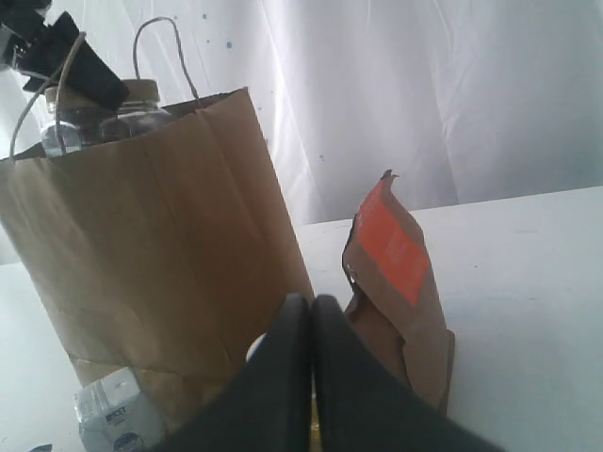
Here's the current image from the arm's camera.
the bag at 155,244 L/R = Left
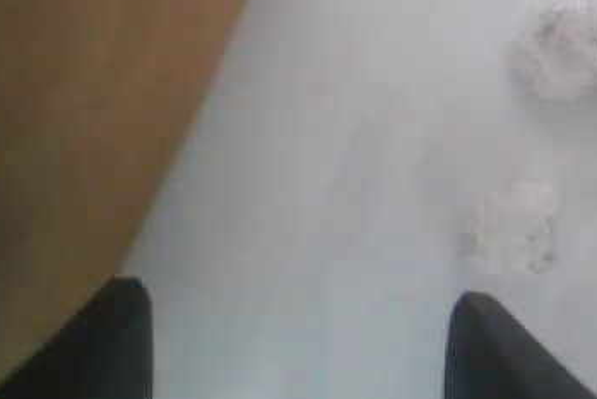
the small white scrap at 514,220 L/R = Right
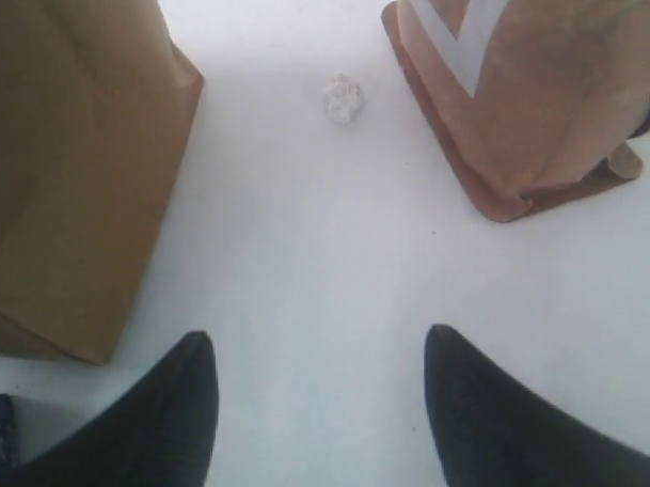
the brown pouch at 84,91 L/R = Left
